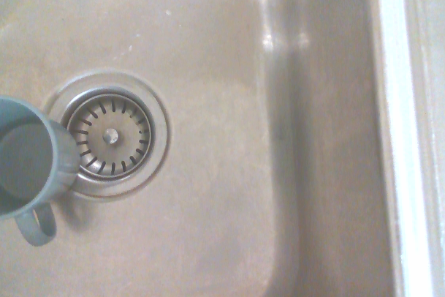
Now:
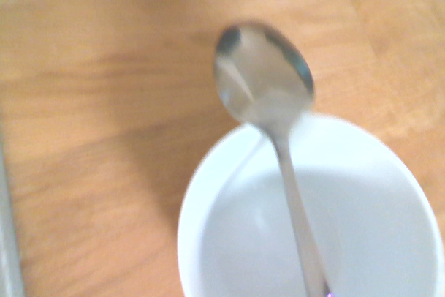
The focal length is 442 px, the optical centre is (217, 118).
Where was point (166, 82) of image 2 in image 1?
out of view
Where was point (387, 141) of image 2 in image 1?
out of view
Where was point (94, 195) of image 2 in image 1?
out of view
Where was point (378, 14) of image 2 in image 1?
out of view
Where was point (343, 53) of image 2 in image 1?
out of view
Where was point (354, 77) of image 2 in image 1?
out of view
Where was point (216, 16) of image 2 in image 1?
out of view
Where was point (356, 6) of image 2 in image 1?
out of view
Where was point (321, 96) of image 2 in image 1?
out of view
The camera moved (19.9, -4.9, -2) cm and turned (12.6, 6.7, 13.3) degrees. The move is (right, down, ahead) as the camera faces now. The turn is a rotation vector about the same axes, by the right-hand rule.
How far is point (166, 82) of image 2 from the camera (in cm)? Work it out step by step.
In image 1: out of view, so can't triangulate
Depth ≈ 28.1 cm
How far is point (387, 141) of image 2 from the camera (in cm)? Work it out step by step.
In image 1: out of view, so can't triangulate
Depth ≈ 28.2 cm
